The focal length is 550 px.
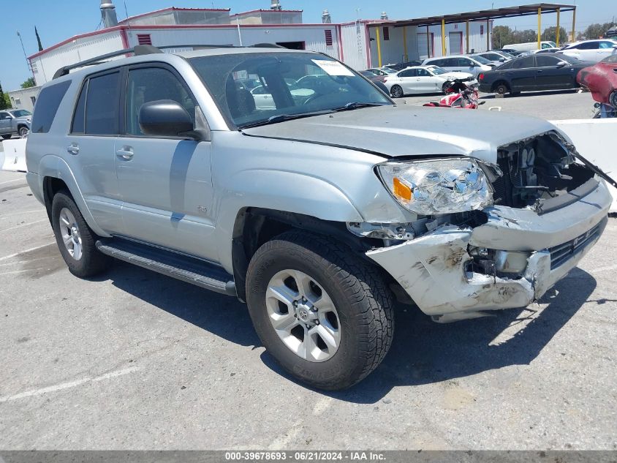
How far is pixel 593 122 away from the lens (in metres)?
5.79

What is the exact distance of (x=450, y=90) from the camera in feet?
30.4

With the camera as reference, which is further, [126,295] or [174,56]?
[126,295]

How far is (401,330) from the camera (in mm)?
3740

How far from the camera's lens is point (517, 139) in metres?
3.06

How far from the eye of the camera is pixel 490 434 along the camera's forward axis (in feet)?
8.67

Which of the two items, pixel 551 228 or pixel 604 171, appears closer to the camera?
pixel 551 228

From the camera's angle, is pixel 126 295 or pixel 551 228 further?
pixel 126 295

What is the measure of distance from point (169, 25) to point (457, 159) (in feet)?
107

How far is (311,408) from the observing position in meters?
3.03

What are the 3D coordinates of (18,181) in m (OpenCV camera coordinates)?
(-7.22, -1.24, 13.62)

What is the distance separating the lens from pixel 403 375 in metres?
3.23

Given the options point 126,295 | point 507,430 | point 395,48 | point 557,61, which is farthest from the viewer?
point 395,48

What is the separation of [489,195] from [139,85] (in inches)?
109

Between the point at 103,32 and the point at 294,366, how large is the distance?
31.0 metres

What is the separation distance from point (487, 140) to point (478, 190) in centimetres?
35

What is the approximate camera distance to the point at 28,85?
6540 cm

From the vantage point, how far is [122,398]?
3.32m

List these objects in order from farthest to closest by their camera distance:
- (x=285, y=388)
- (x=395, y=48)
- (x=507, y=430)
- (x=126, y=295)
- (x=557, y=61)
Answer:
(x=395, y=48), (x=557, y=61), (x=126, y=295), (x=285, y=388), (x=507, y=430)

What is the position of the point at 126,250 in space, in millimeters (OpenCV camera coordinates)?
(-1514, 158, 4536)

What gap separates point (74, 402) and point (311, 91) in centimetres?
265

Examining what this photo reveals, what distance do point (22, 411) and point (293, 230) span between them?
2.00 metres

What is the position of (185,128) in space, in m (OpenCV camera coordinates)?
(-0.77, -0.64, 3.40)
